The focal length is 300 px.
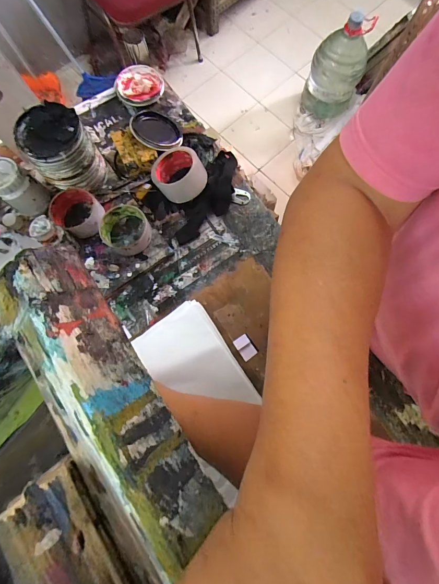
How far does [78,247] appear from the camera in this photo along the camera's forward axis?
56.5cm

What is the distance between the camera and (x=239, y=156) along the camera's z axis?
1.588 meters

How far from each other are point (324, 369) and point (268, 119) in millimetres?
1728

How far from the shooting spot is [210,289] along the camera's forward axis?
0.574m

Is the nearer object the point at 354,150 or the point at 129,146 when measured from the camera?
the point at 354,150

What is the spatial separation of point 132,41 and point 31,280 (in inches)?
73.87

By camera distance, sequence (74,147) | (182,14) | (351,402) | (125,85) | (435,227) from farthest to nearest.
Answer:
(182,14)
(125,85)
(74,147)
(435,227)
(351,402)

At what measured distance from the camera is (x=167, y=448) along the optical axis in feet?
0.519

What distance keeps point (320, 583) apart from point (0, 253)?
399mm

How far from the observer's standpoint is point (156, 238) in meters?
0.571

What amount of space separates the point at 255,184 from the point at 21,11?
1476mm

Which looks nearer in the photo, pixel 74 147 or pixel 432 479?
pixel 432 479

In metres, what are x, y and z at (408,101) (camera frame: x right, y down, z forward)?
(0.119, -0.121, 0.173)

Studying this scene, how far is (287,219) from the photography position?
232 mm

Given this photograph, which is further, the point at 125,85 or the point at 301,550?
the point at 125,85

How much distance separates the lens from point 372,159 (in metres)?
0.207

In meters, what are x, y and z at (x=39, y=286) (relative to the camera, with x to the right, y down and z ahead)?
(-0.091, -0.005, 0.159)

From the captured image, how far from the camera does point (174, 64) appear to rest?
5.279 feet

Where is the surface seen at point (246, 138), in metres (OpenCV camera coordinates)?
(0.146, -0.849, 1.559)

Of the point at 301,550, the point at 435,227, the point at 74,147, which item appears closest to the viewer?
the point at 301,550

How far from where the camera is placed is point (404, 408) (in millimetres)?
537

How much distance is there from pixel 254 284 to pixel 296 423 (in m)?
0.433

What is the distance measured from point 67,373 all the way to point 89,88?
5.698 ft
